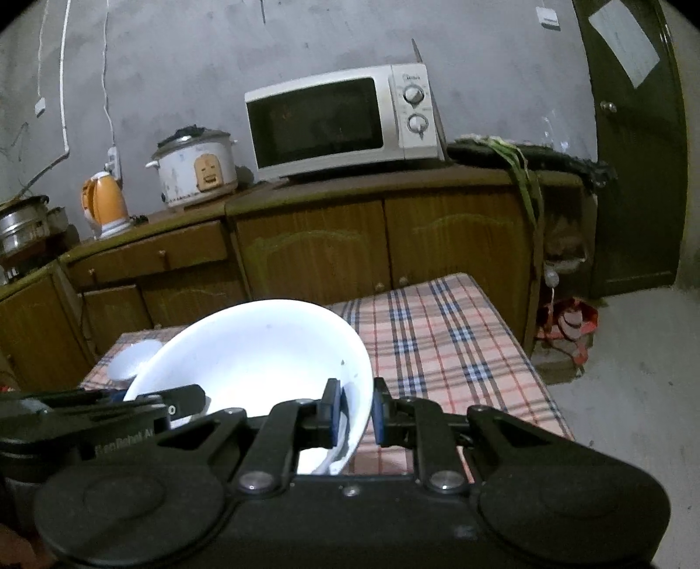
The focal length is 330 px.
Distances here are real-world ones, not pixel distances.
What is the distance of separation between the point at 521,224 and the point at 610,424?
0.711 m

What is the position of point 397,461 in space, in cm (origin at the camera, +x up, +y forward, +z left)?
(-18.3, 35.4, -5.5)

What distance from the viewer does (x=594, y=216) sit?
1125 millimetres

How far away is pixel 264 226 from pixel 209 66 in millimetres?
881

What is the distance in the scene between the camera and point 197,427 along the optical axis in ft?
0.245

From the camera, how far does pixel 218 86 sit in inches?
39.60

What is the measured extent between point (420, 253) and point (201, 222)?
56.3 centimetres

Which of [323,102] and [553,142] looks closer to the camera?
[323,102]

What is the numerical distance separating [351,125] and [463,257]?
428 millimetres

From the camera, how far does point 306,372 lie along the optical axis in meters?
0.184

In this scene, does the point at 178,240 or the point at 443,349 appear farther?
the point at 178,240

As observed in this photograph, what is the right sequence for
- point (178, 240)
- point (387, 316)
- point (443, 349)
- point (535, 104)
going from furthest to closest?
point (535, 104), point (178, 240), point (387, 316), point (443, 349)

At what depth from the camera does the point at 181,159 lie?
0.826 meters

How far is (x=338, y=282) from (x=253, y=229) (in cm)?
25.5

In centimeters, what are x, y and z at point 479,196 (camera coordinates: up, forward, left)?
(25.9, 69.3, -29.9)

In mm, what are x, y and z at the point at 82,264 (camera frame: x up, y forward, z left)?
(151, 845, 940)

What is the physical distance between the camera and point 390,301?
2.311ft

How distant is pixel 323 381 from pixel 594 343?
1.376 metres

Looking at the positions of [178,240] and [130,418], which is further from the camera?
[178,240]

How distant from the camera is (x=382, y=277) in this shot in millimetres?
804

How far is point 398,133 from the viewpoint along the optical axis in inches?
27.79

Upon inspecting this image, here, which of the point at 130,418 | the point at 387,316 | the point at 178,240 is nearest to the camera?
the point at 130,418

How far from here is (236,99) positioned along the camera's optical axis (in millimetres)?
1033
